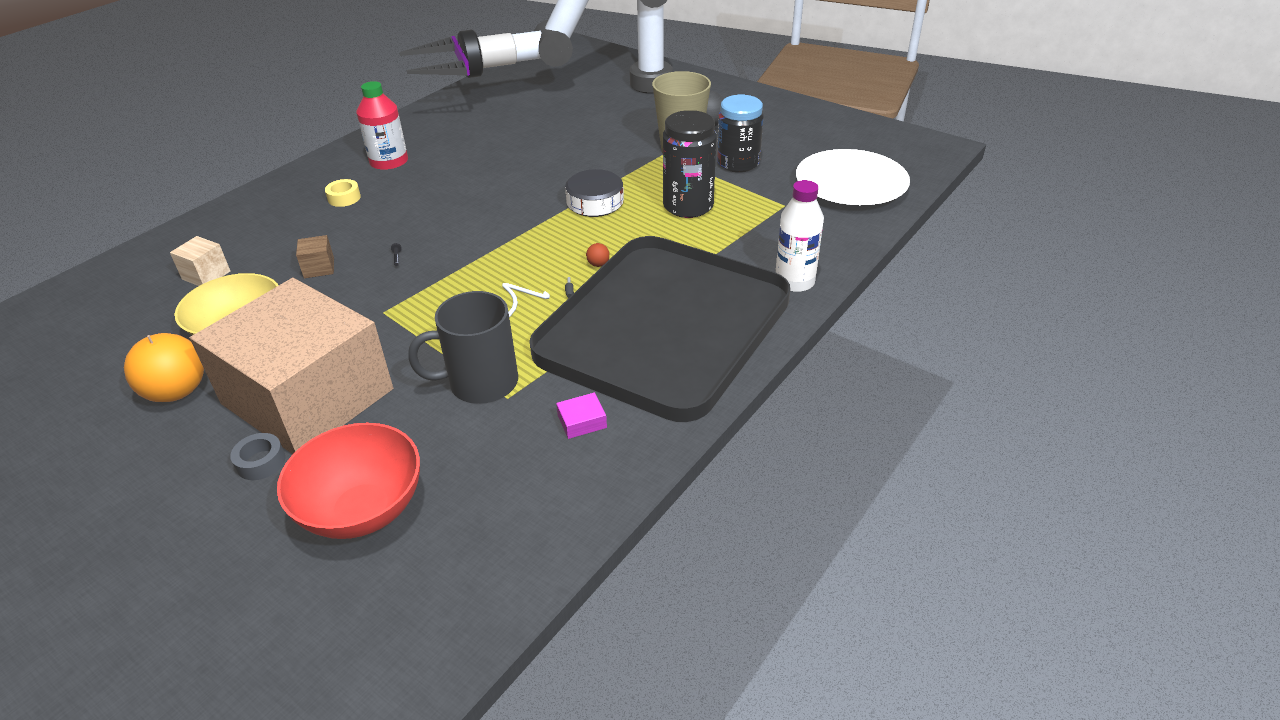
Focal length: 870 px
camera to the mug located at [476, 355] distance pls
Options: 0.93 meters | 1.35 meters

0.93 meters

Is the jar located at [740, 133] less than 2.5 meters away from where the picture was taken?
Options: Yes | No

Yes

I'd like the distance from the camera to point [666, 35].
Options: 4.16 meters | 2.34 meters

4.16 meters

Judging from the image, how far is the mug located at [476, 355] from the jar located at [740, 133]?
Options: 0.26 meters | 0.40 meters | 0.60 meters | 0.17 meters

0.60 meters

